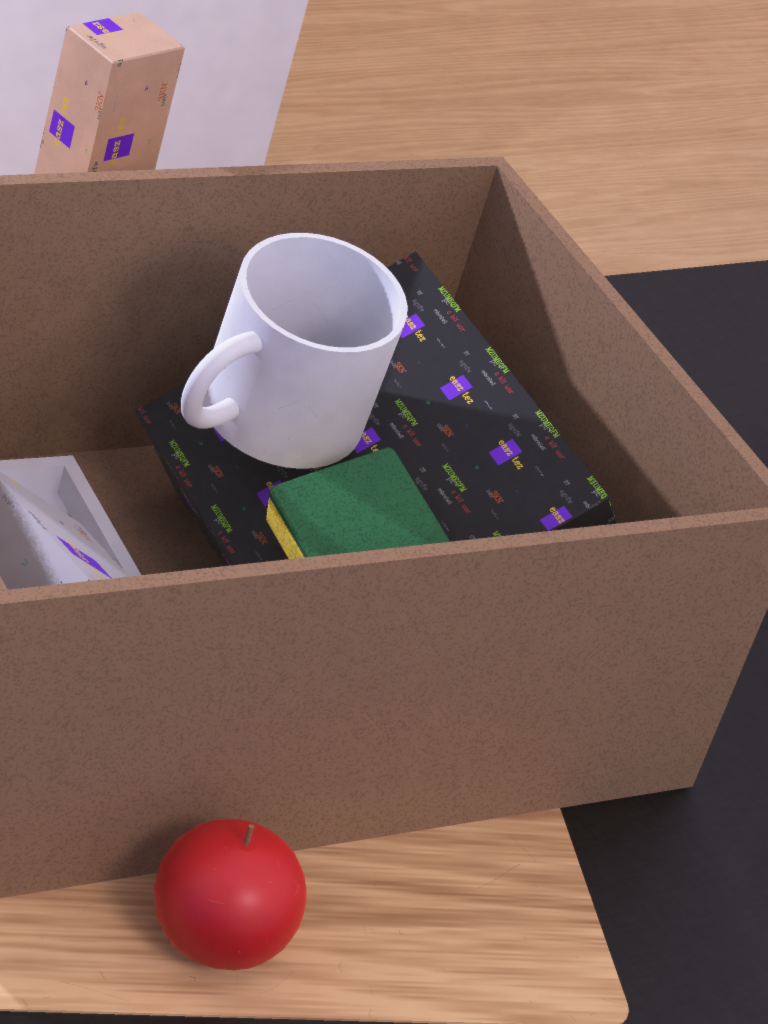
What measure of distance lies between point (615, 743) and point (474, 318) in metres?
0.279

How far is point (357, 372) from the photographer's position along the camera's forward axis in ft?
4.715

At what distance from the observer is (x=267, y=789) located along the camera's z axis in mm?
1380

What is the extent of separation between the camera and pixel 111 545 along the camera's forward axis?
1.522 meters

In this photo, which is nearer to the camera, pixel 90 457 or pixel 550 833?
pixel 550 833

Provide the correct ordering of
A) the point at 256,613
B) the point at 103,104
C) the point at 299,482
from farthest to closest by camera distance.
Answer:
the point at 103,104 > the point at 299,482 > the point at 256,613

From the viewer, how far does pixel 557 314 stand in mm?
1579

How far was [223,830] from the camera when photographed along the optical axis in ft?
4.354

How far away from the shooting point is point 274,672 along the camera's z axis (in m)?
1.332

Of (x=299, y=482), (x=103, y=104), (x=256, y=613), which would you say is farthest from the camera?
(x=103, y=104)

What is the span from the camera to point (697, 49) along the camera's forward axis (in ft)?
14.332

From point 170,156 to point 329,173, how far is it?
6.113 ft

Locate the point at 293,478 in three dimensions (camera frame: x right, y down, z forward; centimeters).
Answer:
(-4.3, -1.6, 149.9)

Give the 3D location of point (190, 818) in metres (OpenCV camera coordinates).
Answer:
(-0.085, 0.134, 1.369)

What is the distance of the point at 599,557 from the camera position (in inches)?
54.38

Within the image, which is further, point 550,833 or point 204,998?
point 550,833

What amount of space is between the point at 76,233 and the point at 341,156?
2.379 m

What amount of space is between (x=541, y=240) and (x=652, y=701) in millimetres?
260

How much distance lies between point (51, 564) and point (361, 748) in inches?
6.41

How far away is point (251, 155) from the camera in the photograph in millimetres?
3464

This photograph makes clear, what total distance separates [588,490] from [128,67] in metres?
0.321

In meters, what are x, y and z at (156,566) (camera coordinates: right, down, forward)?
(-0.113, 0.027, 1.552)

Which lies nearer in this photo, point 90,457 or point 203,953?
point 203,953
